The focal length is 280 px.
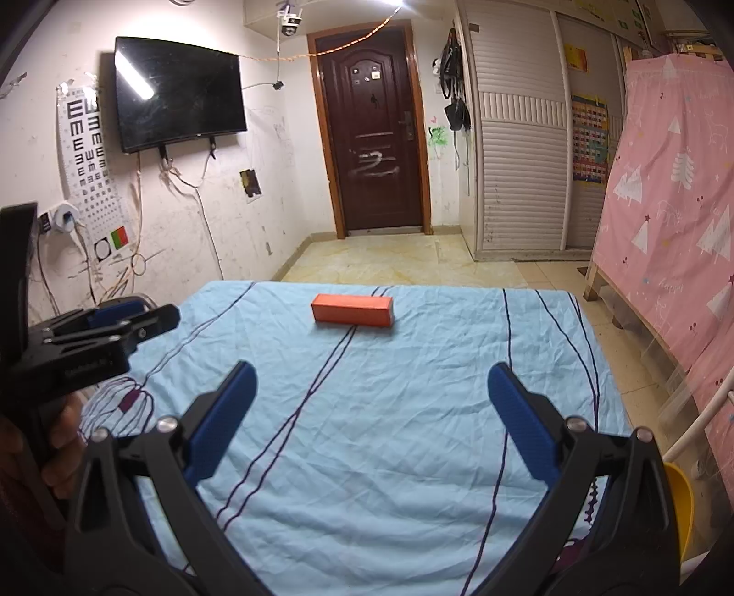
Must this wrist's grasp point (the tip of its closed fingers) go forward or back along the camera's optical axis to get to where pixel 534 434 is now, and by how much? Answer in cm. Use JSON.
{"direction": "back", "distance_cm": 6.0}

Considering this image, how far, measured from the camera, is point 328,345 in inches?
11.33

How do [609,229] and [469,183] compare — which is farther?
[469,183]

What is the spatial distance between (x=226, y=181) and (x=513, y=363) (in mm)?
1695

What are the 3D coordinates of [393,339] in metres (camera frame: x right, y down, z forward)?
(0.023, 0.052, 0.286)

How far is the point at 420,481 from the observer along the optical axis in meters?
0.154

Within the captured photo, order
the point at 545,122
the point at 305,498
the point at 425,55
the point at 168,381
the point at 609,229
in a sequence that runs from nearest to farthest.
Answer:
the point at 305,498
the point at 168,381
the point at 609,229
the point at 545,122
the point at 425,55

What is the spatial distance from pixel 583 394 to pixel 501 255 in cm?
195.4

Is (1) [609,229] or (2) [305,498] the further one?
(1) [609,229]

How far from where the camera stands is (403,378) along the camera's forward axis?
0.241 m

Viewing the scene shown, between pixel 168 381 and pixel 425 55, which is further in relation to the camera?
pixel 425 55

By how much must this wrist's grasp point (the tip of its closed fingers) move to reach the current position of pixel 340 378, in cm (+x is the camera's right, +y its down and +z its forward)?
(-3.0, 4.5, 12.0)

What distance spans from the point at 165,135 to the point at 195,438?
1351 millimetres

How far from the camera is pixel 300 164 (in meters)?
2.358

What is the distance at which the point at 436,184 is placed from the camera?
2338 mm

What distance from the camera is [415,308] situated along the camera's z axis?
326 mm

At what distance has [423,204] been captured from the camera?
8.014 ft

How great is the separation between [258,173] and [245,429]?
196.1cm

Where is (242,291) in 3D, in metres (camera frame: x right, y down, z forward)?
(-0.200, 0.004, 0.409)

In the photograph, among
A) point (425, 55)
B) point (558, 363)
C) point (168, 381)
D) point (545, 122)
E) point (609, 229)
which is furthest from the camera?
point (425, 55)

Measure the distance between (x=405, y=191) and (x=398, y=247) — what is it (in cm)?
53.6

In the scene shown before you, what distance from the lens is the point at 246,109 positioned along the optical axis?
1.502m

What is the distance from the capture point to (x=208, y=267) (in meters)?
1.294

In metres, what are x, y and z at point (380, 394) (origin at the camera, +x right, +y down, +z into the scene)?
(0.008, 0.089, 0.228)

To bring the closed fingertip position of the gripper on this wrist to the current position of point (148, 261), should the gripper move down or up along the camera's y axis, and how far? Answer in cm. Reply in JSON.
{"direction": "up", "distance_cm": 15.0}

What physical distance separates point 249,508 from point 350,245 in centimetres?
244.8

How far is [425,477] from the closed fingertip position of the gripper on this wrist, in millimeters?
100
